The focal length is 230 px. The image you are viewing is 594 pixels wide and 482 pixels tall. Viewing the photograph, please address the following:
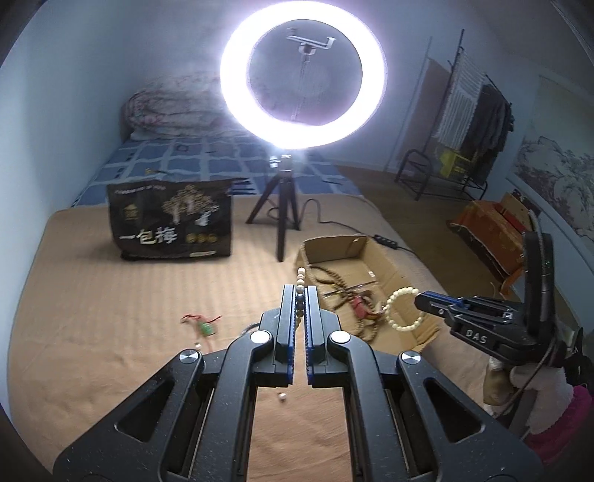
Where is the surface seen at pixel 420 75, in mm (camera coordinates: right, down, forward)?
(1147, -1484, 1524)

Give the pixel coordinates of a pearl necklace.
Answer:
[300,278]

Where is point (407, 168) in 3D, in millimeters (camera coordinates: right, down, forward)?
(1189, -715, 2207)

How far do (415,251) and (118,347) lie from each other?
1.341 m

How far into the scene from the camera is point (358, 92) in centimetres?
31.7

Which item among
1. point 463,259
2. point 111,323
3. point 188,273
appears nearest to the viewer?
point 111,323

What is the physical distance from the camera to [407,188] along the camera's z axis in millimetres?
1931

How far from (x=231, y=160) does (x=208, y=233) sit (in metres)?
0.520

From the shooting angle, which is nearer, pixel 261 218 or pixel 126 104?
pixel 261 218

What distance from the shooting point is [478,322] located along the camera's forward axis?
0.134 meters

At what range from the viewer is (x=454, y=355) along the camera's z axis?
0.333 metres

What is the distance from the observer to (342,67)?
289 millimetres

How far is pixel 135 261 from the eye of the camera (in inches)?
13.97

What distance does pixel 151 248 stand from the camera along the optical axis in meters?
0.357

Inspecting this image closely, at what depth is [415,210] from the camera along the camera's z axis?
161.7 centimetres

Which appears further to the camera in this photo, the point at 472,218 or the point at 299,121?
the point at 472,218

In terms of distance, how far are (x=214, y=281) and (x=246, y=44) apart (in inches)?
15.43

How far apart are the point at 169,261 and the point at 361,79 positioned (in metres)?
0.470
